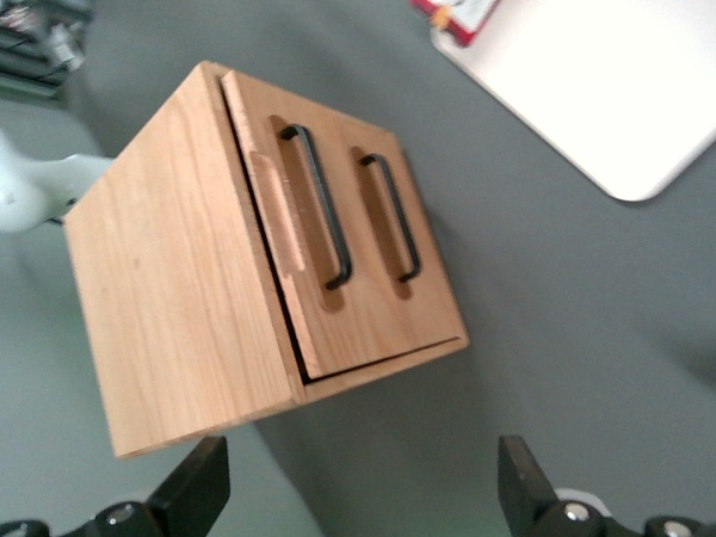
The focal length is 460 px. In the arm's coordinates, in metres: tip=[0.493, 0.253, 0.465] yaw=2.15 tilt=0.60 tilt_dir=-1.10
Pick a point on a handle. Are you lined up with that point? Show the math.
Handle: pixel (292, 130)
Going straight down, the gripper lands at: (609, 304)
Offset right in the picture ≈ -0.239 m
Offset up in the picture ≈ 0.188 m
Picture right, in the arm's axes = (cos(yaw), sin(yaw)) = (cos(2.15), sin(2.15)) = (-0.547, 0.837)
Picture up, in the arm's axes = (-sin(yaw), cos(yaw)) = (-0.837, -0.547)
Move = offset right * picture right + offset up * picture up = -0.239 * (-0.547, 0.837) + 0.188 * (-0.837, -0.547) = (-0.027, -0.303) m
Goal = tip + move = (0.493, 0.253) + (-0.027, -0.303) = (0.466, -0.050) m
Distance to move = sqrt((-0.027)^2 + (-0.303)^2) = 0.304 m
Lined up (within 0.02 m)? 0.304 >= 0.02, so no
